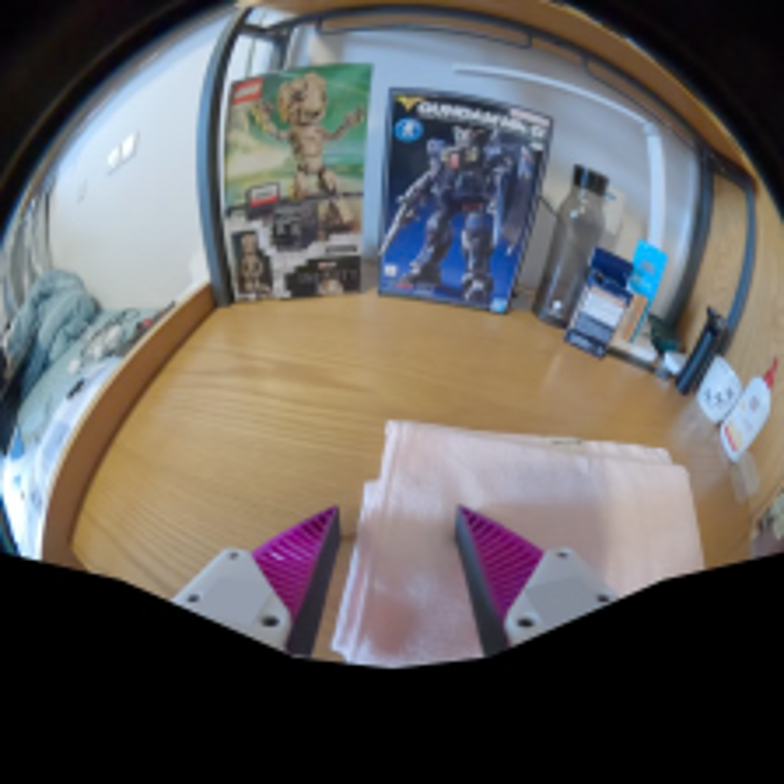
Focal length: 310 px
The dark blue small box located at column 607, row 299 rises 13.4 cm from the table.
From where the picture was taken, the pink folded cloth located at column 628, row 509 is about 19.6 cm away.
